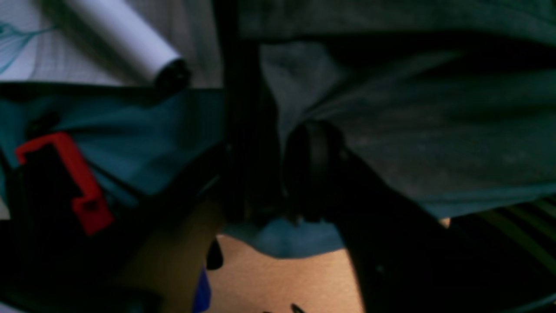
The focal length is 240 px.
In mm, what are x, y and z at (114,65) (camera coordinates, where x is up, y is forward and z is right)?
(41, 103, -74)

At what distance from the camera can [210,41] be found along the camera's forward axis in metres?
0.10

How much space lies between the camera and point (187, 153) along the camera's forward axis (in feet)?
0.38

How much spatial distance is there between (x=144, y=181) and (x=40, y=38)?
0.08m

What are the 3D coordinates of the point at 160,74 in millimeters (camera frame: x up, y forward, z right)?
(35, 97, -51)

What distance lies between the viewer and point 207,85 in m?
0.10

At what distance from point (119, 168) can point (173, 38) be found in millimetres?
68

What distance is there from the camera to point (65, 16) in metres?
0.10

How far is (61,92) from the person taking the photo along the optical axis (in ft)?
0.36

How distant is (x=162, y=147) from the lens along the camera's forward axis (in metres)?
0.12

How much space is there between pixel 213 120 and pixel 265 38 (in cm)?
4.1

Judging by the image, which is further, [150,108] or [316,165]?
[150,108]

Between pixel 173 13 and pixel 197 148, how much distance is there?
0.06 meters

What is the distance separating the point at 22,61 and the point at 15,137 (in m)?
0.04

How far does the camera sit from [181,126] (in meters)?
0.11

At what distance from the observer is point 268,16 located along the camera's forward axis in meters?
0.09

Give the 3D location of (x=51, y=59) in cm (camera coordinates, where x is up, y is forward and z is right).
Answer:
(4.4, 10.3, -10.3)

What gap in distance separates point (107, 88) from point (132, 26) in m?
0.03

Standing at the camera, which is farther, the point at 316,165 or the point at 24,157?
the point at 24,157

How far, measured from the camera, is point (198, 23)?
0.10m
